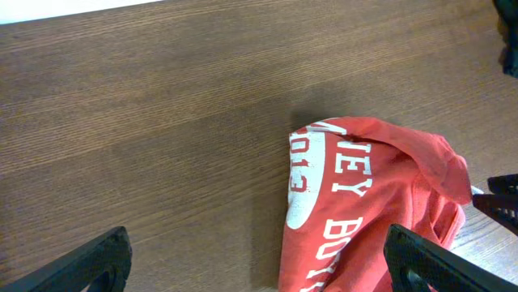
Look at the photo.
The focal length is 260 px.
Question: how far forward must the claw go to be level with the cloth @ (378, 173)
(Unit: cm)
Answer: 16.1 cm.

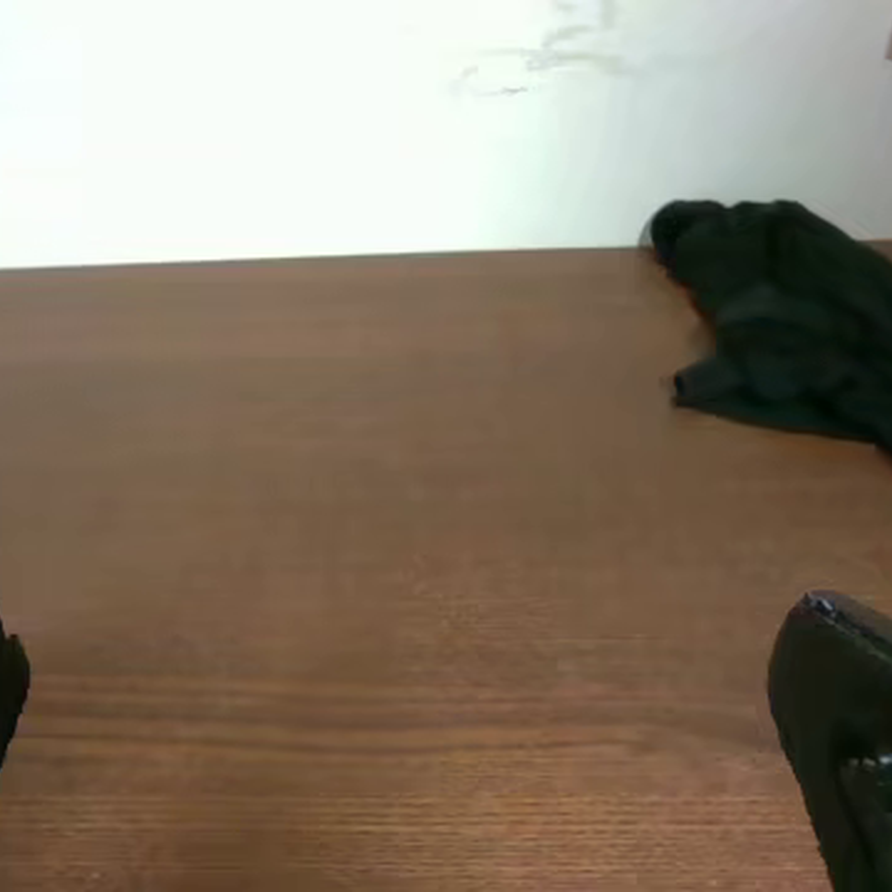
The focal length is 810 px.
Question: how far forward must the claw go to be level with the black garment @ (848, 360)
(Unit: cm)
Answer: 34.0 cm.

